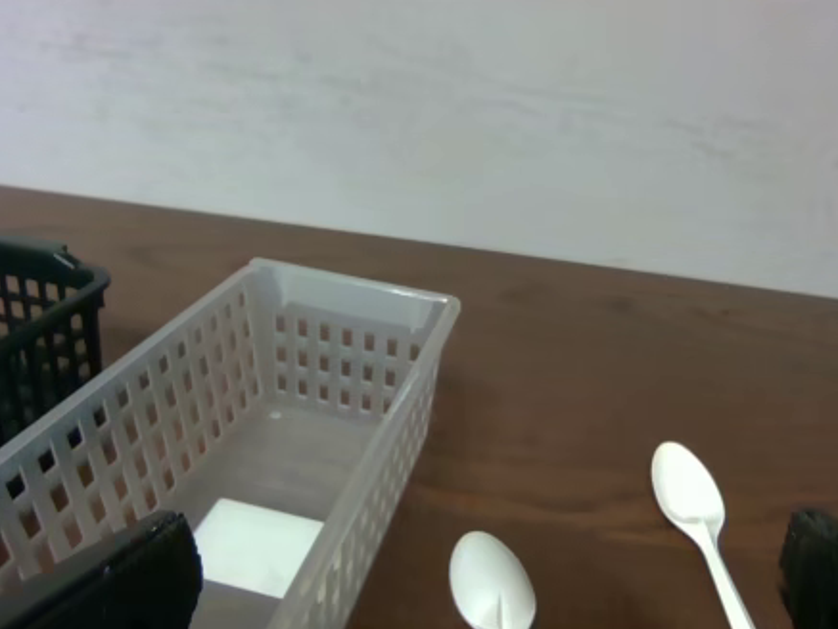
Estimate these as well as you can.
Q: Left or right: which way must the jaws travel to line up with the white basket at pixel (234, 468)?
A: Left.
Q: From the tips of the fingers, how far forward along the approach axis is the white basket at pixel (234, 468)? No need to be exact. Say it as you would aloud.
A: One hundred ninety-eight millimetres.
